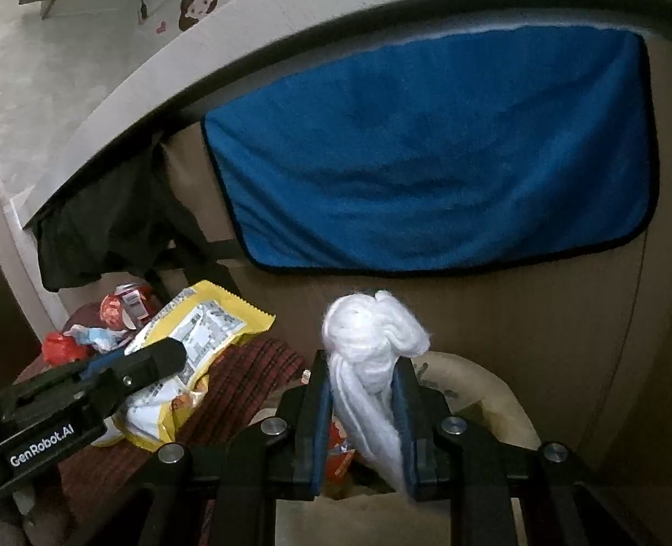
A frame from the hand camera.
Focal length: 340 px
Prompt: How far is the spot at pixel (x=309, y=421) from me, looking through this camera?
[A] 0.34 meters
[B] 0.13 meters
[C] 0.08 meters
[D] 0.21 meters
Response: C

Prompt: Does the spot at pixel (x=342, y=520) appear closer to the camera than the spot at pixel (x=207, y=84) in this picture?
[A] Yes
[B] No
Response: A

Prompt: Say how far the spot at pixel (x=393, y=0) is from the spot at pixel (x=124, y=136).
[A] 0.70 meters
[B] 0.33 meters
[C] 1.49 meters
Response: B

